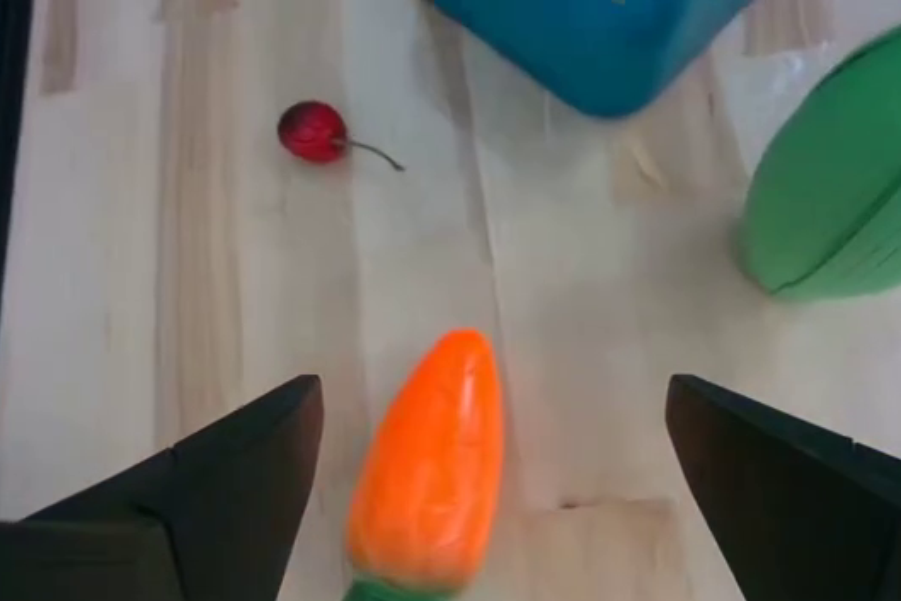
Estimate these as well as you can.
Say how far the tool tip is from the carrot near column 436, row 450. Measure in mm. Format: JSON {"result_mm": 41}
